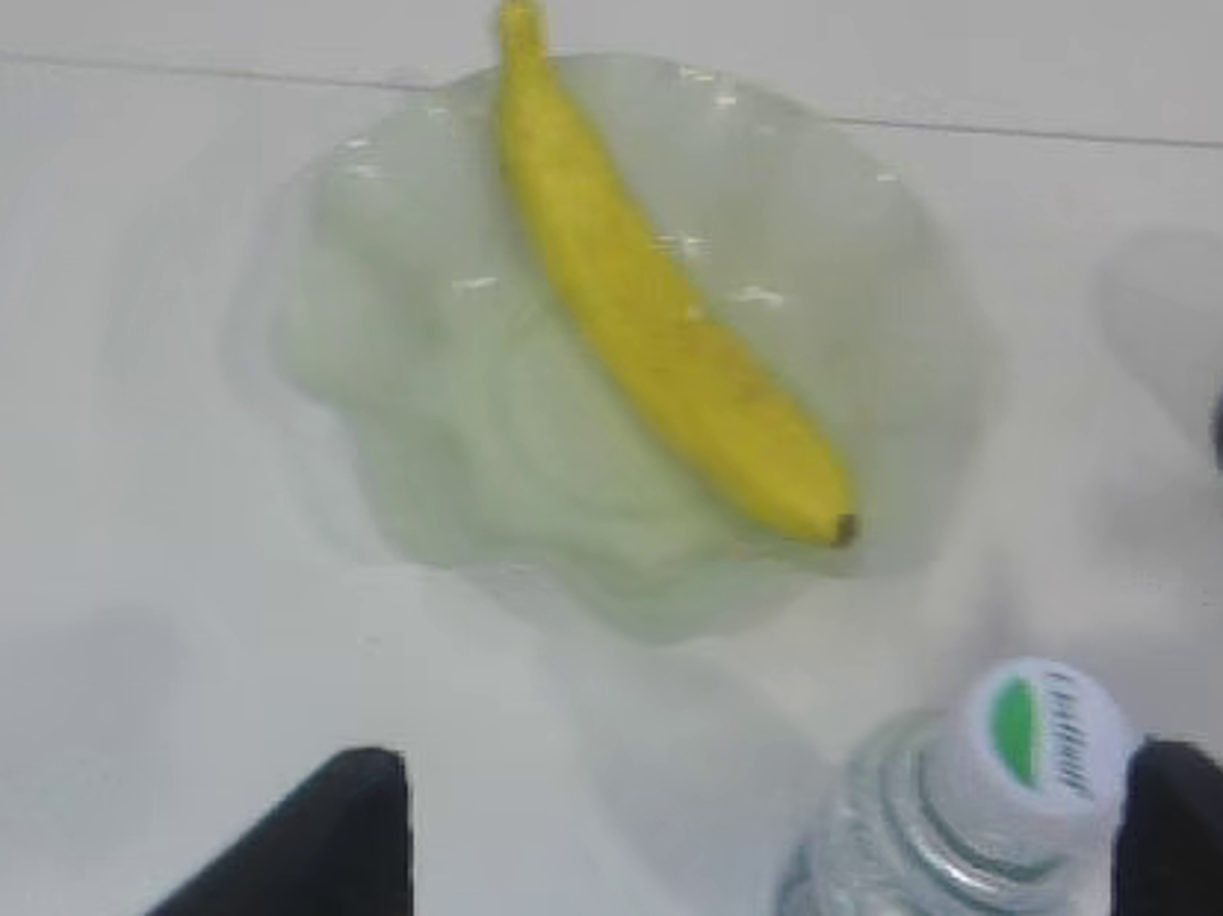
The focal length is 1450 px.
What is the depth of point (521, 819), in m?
0.425
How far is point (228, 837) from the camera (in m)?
0.411
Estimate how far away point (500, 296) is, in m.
0.511
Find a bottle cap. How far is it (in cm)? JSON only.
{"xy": [1026, 772], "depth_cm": 26.5}
